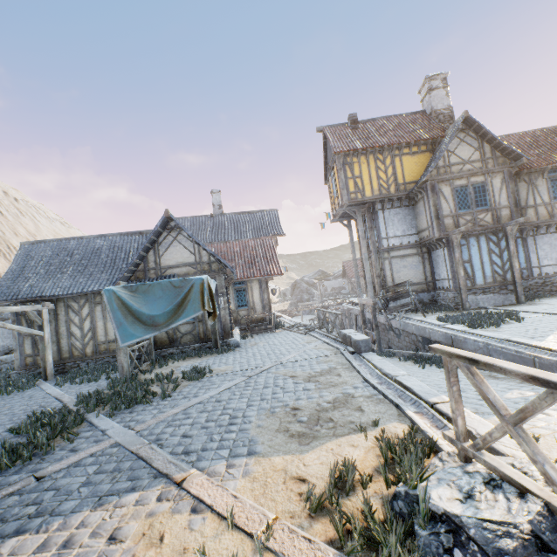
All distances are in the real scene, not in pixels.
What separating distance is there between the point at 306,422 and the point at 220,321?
8651mm

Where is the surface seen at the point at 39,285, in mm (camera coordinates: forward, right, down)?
(12164, -10412, 326)

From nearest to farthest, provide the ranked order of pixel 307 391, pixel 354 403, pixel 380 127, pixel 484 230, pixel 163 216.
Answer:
pixel 354 403
pixel 307 391
pixel 163 216
pixel 484 230
pixel 380 127

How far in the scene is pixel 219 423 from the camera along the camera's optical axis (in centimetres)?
511

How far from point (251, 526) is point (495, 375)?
292 inches

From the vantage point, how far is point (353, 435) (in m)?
4.13

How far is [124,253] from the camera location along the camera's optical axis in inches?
546

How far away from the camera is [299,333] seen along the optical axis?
14086 millimetres

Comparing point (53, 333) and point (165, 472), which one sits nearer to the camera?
point (165, 472)

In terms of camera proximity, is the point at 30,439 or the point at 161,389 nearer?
the point at 30,439

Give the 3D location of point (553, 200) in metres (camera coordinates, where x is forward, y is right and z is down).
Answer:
(15.27, 14.98, -4.26)

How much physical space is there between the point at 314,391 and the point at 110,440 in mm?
3962

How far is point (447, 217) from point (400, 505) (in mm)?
15368

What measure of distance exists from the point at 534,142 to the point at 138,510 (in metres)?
24.0

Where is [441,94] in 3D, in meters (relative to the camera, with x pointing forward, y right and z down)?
(18.07, 10.51, -11.88)

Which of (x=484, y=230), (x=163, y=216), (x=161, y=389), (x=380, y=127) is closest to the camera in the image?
(x=161, y=389)

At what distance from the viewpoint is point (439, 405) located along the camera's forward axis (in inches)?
172

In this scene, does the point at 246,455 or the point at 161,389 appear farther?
the point at 161,389

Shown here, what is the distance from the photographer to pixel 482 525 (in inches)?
79.8

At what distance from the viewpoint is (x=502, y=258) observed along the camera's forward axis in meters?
14.5

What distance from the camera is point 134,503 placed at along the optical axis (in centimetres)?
330

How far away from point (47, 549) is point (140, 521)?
0.87 metres

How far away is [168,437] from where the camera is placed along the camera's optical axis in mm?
4838
